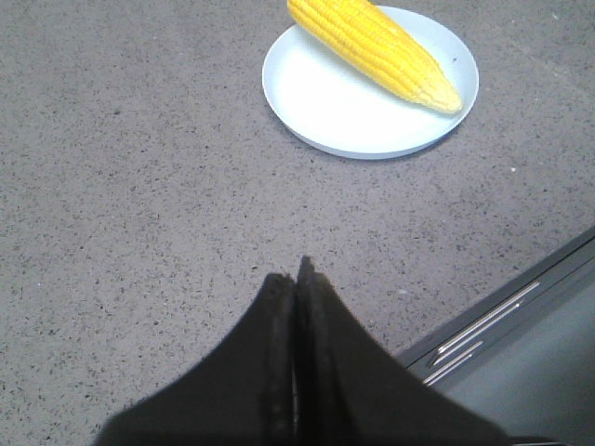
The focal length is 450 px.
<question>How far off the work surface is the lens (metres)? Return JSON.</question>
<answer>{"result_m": 0.288}</answer>
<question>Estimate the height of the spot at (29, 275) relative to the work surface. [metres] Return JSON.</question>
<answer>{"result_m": 0.000}</answer>
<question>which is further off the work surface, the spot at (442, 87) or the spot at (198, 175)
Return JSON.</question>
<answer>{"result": "spot at (442, 87)"}</answer>
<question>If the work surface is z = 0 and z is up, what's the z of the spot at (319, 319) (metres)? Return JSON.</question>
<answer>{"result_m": 0.198}</answer>
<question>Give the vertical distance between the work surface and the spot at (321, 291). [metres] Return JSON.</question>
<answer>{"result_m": 0.187}</answer>
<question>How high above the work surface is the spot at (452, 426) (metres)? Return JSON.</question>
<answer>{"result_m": 0.223}</answer>
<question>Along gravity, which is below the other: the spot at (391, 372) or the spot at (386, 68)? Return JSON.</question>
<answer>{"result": "spot at (386, 68)"}</answer>
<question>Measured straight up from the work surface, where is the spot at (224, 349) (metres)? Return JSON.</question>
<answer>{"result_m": 0.208}</answer>
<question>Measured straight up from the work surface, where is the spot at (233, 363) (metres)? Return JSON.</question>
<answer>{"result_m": 0.212}</answer>
